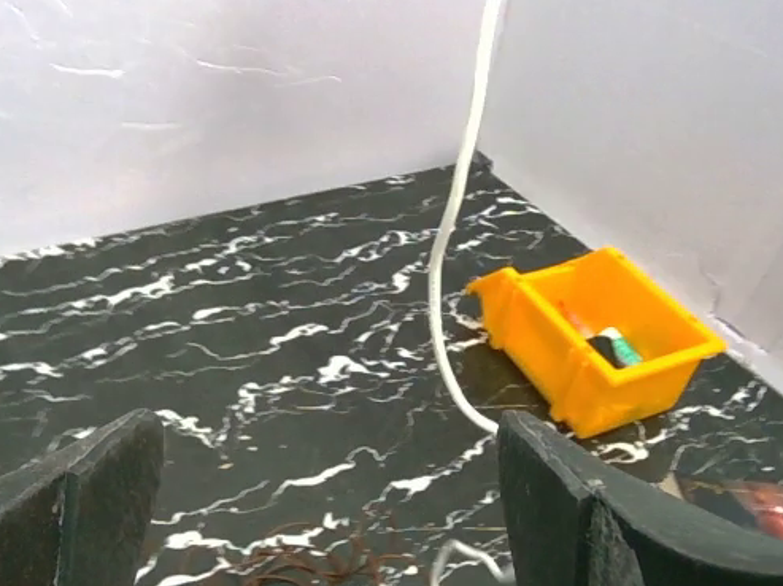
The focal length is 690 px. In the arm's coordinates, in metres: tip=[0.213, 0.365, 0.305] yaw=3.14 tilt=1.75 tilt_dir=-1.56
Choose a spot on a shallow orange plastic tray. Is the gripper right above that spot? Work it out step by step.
Shallow orange plastic tray: at (601, 396)
Spot straight below the gripper: below the image
Gap right in the image ≈ 0.211 m
Gap up in the image ≈ 0.258 m
Image right, in the arm's axes = (cos(yaw), sin(yaw)) = (cos(3.14), sin(3.14)) = (-1.000, 0.002)
Image up, in the arm's axes = (-sin(yaw), cos(yaw)) = (-0.002, -1.000)
Move = gap right × image right + gap up × image up = 0.211 × (-1.000, 0.002) + 0.258 × (-0.002, -1.000) = (-0.212, -0.258) m
Target = tip + move = (0.213, 0.365) + (-0.212, -0.258) = (0.001, 0.107) m
Length of the move = √((-0.212)² + (-0.258)²) = 0.334 m
Lined up (within 0.02 m)? 0.334 ≥ 0.02, so no
